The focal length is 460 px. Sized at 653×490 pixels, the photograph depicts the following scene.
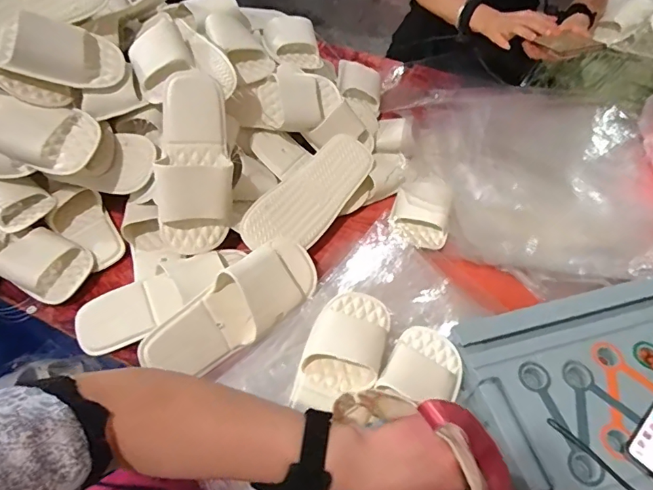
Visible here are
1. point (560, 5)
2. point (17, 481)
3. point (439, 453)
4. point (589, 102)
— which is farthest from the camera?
point (560, 5)

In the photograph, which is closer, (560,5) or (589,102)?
(589,102)

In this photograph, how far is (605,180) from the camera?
842 mm

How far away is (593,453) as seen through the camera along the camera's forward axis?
542mm

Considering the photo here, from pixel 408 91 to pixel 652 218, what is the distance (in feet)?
1.866

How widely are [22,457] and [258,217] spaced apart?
1.611ft

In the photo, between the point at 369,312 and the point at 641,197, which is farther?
the point at 641,197

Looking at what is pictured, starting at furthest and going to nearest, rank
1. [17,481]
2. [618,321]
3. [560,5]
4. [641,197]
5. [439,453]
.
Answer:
1. [560,5]
2. [641,197]
3. [618,321]
4. [439,453]
5. [17,481]

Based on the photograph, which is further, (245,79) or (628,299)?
(245,79)

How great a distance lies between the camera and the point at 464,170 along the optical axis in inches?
31.62

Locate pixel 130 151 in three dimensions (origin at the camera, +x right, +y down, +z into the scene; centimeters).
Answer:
(-32.4, -15.5, 75.3)

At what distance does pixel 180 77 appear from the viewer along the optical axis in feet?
2.397

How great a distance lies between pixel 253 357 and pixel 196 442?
0.278m

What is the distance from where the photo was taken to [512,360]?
0.615 m

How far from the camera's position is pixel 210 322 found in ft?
2.140

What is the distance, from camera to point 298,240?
2.451 ft

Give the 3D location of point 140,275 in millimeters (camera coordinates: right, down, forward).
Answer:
(-304, 50, 745)

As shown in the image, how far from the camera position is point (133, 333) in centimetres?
67.7

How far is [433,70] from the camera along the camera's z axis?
1.183 m

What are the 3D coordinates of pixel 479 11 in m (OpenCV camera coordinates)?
(0.326, -0.499, 0.983)

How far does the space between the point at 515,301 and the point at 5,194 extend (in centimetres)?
86.3

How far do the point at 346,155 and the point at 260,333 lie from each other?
14.16 inches

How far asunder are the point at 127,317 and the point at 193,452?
38.8 cm
